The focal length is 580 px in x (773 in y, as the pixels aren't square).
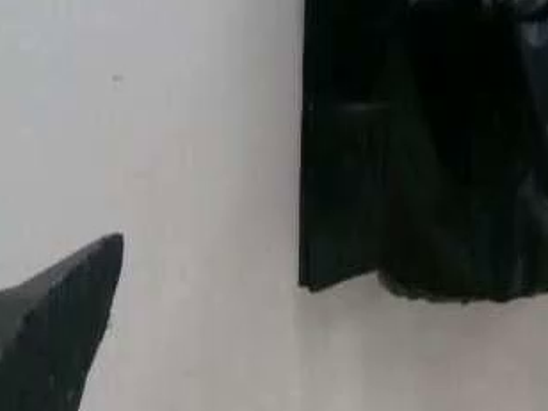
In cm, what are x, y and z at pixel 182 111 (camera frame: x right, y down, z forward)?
(-7.8, -6.1, 51.4)

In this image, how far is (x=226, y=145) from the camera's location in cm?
52.6

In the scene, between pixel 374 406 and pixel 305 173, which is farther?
pixel 374 406

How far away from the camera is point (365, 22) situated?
0.458 metres

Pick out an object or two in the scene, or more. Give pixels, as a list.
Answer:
- bag (511, 57)

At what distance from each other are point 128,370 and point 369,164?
0.912 ft

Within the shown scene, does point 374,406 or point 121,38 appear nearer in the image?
point 121,38

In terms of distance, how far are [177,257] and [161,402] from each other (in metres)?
0.120

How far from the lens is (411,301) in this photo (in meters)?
0.588

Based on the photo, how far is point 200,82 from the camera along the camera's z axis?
51.0 centimetres

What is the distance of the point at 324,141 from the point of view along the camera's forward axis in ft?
1.558

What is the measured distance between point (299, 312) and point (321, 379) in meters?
0.065

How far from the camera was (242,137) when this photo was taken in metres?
0.527

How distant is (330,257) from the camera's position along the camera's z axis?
0.514 m

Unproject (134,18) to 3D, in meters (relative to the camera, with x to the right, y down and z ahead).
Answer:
(-0.113, -0.115, 0.491)

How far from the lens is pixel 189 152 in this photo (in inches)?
20.60

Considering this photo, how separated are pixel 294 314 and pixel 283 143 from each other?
5.19 inches
